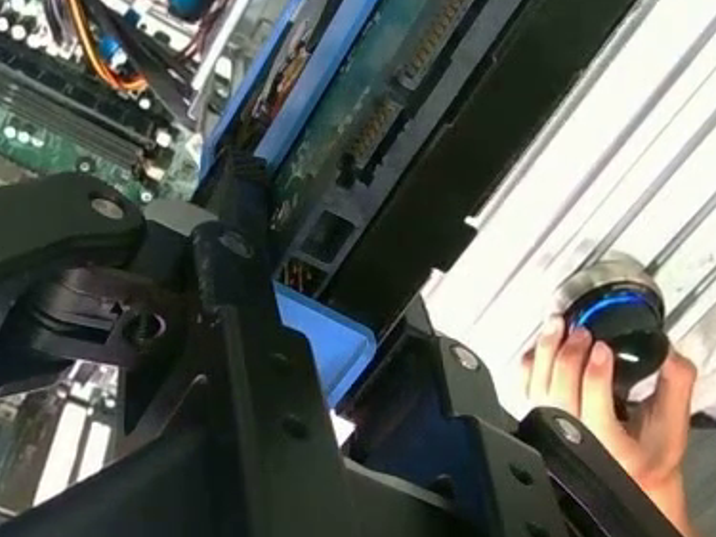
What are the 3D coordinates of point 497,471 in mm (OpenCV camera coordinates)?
(17, 25, 95)

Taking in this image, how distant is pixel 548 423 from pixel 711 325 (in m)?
0.755

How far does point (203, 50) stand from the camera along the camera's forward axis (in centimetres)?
33.5

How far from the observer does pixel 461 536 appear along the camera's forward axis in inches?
3.56

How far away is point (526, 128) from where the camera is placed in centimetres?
11.6

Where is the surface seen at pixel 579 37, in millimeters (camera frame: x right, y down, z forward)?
(31, -32, 111)

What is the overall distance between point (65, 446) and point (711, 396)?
0.691 m

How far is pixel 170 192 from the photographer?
432mm

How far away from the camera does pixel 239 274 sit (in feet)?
0.346

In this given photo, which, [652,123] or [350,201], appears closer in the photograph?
[350,201]

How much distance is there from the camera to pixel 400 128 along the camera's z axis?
118 mm

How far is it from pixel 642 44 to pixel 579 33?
367 mm

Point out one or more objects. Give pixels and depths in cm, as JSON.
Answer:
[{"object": "disk", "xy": [413, 69], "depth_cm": 11.6}]

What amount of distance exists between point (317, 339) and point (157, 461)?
0.156 ft

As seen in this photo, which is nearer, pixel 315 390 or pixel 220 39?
pixel 315 390

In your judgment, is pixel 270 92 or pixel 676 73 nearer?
pixel 270 92

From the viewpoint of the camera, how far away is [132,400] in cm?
10.3

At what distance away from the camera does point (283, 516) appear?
6.9 centimetres
